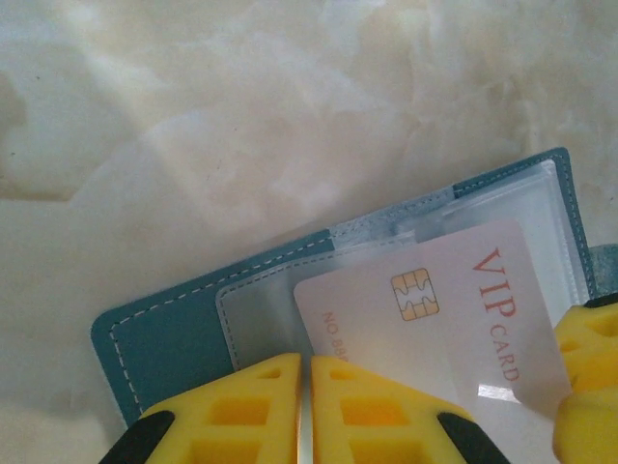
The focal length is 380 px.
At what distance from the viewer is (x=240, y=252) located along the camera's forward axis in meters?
0.090

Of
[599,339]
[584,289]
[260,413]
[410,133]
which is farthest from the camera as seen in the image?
[584,289]

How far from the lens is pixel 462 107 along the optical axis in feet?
0.402

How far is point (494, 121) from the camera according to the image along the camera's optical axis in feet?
0.430

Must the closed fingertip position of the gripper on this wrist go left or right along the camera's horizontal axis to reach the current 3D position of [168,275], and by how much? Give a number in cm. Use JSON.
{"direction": "left", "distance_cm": 3.0}

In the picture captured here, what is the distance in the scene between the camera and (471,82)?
124 mm

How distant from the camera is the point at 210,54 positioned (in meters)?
0.084

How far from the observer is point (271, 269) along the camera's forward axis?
3.67 inches

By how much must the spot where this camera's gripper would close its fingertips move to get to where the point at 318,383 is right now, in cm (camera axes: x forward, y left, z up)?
(-1.9, -0.2, 0.5)

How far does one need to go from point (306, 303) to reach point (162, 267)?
0.035 meters

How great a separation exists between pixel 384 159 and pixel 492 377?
6.4 centimetres

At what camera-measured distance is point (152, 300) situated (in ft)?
0.266

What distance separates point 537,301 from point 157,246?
9.1 centimetres

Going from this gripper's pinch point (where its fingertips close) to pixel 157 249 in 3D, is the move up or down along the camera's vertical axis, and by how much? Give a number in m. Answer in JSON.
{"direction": "up", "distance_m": 0.031}

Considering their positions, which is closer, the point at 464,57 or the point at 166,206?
the point at 166,206

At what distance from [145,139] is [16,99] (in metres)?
0.022

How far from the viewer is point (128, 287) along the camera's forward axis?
0.079 meters

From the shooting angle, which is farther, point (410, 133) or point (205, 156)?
point (410, 133)

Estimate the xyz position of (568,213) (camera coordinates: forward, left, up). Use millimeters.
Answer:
(147, -104, 9)

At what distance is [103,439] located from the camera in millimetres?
79

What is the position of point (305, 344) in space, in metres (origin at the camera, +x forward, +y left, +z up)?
(0.097, -0.001, -0.028)

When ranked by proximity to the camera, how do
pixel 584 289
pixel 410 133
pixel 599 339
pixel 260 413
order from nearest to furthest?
pixel 260 413
pixel 599 339
pixel 410 133
pixel 584 289

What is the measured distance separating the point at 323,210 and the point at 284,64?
37 millimetres

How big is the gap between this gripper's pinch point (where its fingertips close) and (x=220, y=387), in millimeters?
27

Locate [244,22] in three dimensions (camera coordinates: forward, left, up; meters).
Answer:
(0.087, 0.013, 0.049)

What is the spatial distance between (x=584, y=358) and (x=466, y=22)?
104 mm

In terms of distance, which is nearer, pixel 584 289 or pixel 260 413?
pixel 260 413
